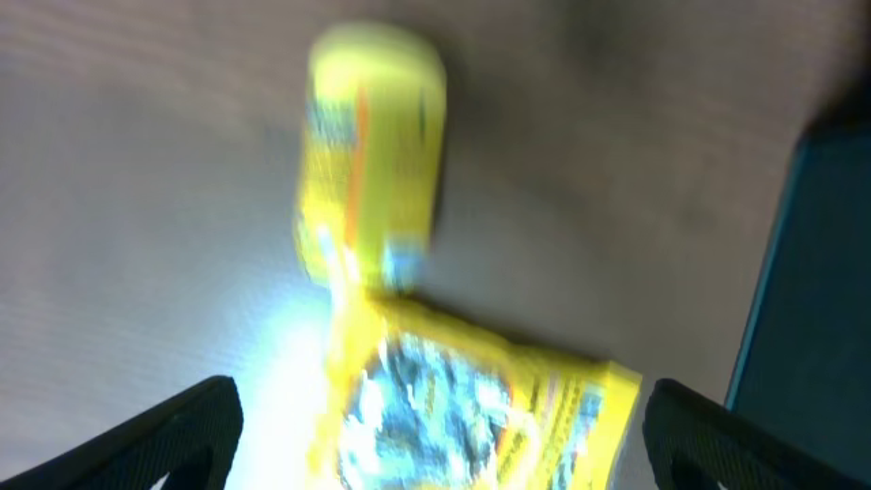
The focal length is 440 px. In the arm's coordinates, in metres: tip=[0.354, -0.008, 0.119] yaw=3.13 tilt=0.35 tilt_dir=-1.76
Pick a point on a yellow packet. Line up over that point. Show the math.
Yellow packet: pixel (464, 410)
Going straight down, the gripper lands at: (420, 283)
Offset right in the picture ≈ 0.020 m
Offset up in the picture ≈ -0.056 m
Picture right, in the arm's axes = (cos(yaw), sin(yaw)) = (cos(3.13), sin(3.13)) = (-1.000, 0.012)
Picture up, in the arm's axes = (-sin(yaw), cos(yaw)) = (-0.012, -1.000)
Move = offset right × picture right + offset up × picture up = 0.020 × (-1.000, 0.012) + (-0.056) × (-0.012, -1.000) = (-0.019, 0.056) m
Target = tip + move = (0.354, -0.008) + (-0.019, 0.056) = (0.335, 0.048) m
Length of the move = √((-0.019)² + 0.056²) = 0.059 m
Lined up before moving (within 0.02 m)? 0.059 ≥ 0.02, so no
